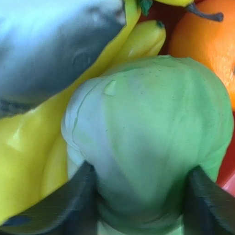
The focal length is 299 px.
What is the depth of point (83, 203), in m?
0.092
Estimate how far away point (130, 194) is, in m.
0.117
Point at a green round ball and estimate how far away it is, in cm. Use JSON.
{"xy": [151, 131], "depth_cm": 11.2}
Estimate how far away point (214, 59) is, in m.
0.160
